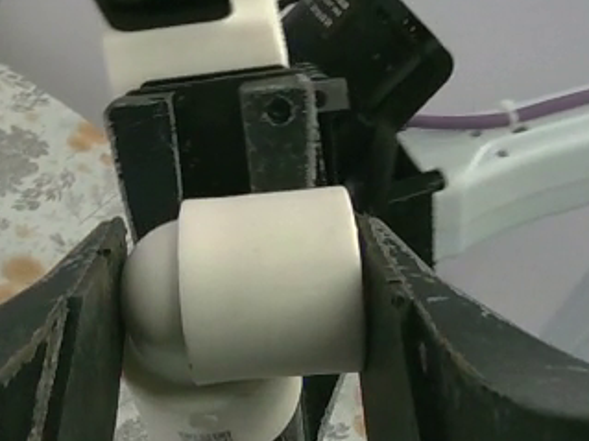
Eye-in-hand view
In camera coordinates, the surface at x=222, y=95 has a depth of 8.7 in.
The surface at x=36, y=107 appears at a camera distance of 33.7 in.
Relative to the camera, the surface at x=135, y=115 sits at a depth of 8.3 in.
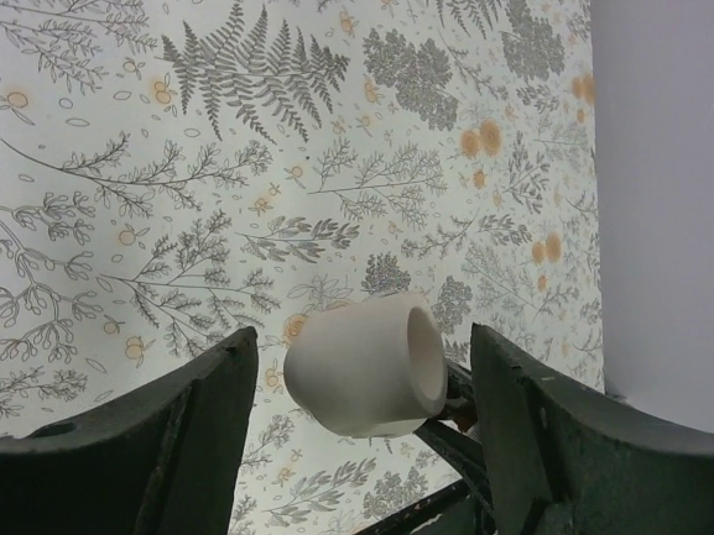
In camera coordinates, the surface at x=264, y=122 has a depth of 14.1 in.
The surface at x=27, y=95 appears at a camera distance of 10.5 in.
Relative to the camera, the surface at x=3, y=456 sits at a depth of 1.8 in.
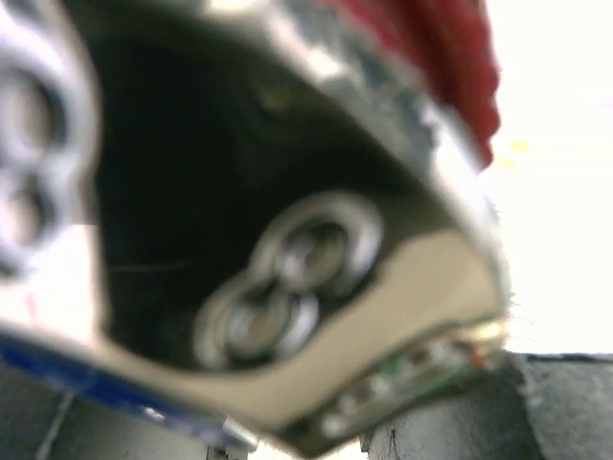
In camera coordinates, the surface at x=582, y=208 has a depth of 16.8 in.
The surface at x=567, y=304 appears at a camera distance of 14.2 in.
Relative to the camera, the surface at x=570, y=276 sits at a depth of 14.8 in.
